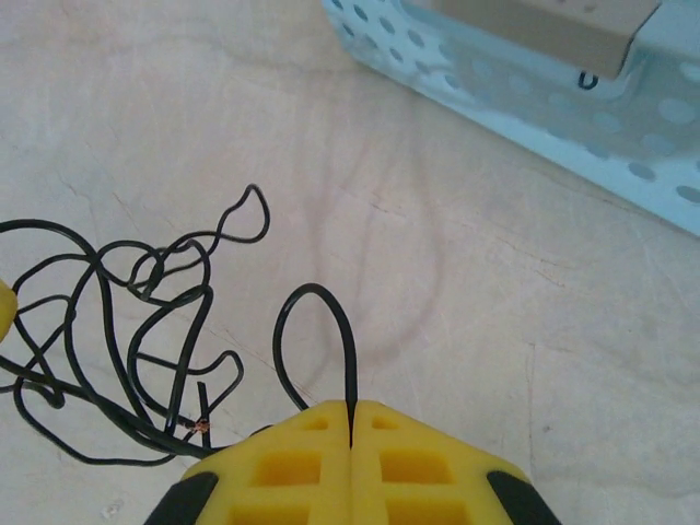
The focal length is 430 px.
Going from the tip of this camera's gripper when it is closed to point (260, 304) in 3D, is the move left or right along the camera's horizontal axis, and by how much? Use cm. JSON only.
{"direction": "left", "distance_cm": 3.8}

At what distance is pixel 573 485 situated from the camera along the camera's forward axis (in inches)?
5.10

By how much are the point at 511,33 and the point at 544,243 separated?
79 mm

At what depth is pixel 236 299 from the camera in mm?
190

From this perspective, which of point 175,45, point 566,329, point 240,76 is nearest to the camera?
point 566,329

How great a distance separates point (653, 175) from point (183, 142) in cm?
21.5

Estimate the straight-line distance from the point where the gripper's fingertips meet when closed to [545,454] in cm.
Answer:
7.8

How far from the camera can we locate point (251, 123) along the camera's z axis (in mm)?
225

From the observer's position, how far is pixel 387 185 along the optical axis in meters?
0.186

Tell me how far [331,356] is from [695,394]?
11.7cm

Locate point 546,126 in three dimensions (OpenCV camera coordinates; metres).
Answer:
(0.069, -0.047, 0.146)

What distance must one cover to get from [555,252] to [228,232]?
0.141 meters

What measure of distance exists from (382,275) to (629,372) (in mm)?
89

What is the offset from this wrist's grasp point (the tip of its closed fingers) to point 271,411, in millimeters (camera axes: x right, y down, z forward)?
(-30, 23, 74)

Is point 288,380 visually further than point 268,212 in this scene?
No

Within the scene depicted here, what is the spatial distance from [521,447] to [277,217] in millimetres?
134

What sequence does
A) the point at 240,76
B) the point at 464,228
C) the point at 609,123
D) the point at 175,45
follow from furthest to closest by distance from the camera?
the point at 175,45 > the point at 240,76 > the point at 464,228 > the point at 609,123

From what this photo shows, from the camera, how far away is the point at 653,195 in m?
0.137

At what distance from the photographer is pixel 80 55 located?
299mm

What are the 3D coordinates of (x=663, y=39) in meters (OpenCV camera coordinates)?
(0.061, -0.043, 0.082)

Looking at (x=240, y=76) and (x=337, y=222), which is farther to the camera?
(x=240, y=76)

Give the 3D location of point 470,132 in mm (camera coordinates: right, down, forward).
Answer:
(54, -56, 182)

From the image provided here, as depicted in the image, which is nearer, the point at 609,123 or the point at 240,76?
the point at 609,123

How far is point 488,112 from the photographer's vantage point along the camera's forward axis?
165 mm

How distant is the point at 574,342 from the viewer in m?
0.143

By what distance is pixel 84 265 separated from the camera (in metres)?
0.227

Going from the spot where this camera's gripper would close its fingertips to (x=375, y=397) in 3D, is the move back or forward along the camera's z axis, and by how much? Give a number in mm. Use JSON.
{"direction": "forward", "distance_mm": 64}
